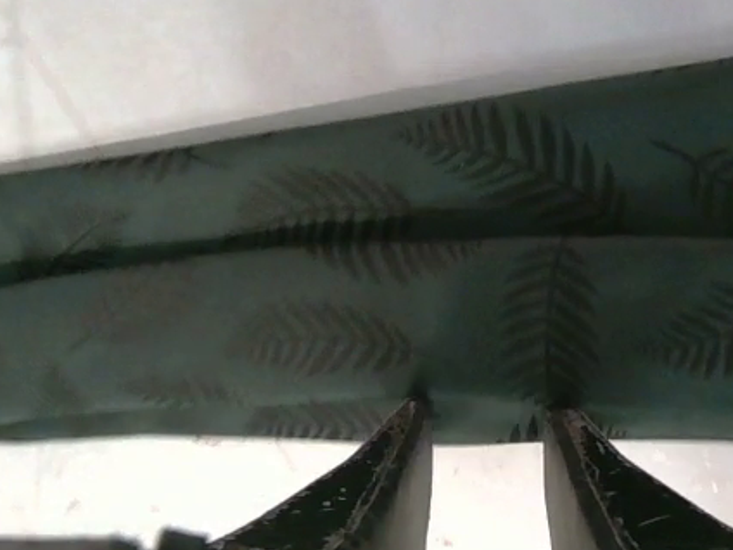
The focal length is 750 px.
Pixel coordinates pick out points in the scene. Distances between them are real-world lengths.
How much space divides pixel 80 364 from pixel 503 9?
113 millimetres

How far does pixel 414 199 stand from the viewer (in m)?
0.128

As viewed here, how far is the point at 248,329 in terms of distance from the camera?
15.0 cm

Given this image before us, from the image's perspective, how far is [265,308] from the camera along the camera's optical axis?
0.147m

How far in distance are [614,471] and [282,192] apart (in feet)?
0.245

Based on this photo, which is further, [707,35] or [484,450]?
[484,450]

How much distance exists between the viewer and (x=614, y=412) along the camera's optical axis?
133 millimetres

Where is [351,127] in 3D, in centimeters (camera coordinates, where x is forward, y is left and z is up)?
(12.7, 0.2, 2.4)

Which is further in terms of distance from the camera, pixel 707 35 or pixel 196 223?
pixel 196 223

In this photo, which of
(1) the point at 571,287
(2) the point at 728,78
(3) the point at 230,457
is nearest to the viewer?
(2) the point at 728,78

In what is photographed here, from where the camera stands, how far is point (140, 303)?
0.156 meters

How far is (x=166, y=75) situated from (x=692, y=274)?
0.309 feet

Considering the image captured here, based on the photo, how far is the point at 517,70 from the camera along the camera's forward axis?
0.380 feet

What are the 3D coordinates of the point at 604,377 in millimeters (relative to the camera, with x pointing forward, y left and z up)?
(129, -43, -19)

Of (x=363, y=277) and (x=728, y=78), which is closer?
(x=728, y=78)

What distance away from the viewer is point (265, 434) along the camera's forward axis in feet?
0.550

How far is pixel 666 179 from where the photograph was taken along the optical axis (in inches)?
4.43

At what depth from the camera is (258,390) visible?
15.5 centimetres

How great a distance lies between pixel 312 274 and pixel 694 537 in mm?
85

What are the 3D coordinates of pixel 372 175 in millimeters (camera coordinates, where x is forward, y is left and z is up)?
(128, -2, 17)

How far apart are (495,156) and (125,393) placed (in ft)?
0.314

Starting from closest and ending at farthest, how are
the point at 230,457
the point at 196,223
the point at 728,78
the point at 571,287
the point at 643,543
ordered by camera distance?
the point at 643,543, the point at 728,78, the point at 571,287, the point at 196,223, the point at 230,457

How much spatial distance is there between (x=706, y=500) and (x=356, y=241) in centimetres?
9.4
